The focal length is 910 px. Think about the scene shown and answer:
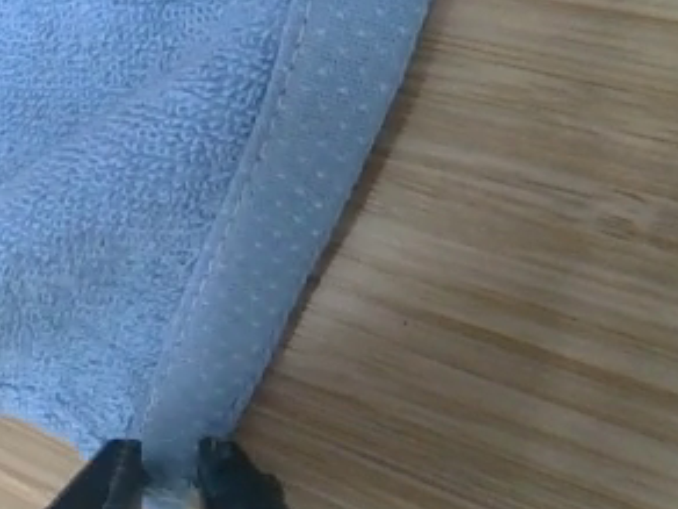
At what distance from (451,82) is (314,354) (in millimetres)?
43

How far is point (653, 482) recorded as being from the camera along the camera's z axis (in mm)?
122

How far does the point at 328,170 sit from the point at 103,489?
51 millimetres

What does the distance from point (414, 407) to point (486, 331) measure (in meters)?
0.016

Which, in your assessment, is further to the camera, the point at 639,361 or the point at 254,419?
the point at 254,419

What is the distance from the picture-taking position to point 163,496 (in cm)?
14.6

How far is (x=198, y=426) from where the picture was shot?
139 mm

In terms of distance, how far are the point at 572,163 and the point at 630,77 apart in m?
0.011

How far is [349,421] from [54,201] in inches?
2.17

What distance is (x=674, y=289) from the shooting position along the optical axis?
11.7 centimetres

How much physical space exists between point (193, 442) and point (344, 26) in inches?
2.60

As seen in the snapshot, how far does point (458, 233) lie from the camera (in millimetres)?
125

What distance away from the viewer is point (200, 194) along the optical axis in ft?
0.425

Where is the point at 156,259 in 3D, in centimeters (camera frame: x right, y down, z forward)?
(-2.7, 0.1, 13.5)

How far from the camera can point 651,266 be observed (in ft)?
0.384

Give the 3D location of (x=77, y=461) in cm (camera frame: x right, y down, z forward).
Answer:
(-4.7, 3.7, 15.8)

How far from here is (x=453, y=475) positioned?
0.131 meters

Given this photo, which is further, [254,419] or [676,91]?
[254,419]

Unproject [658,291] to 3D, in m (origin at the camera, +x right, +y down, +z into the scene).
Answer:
(0.038, 0.005, 0.117)

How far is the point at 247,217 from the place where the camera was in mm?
127
